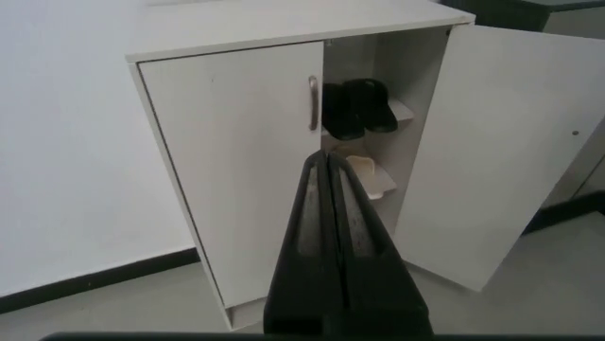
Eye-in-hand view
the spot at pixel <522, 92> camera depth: 45.5 centimeters.
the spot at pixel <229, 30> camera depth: 38.2 centimeters.
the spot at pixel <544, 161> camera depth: 49.7 centimeters.
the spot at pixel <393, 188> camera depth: 71.2 centimeters.
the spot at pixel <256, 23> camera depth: 40.6 centimeters.
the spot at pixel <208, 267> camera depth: 57.5 centimeters.
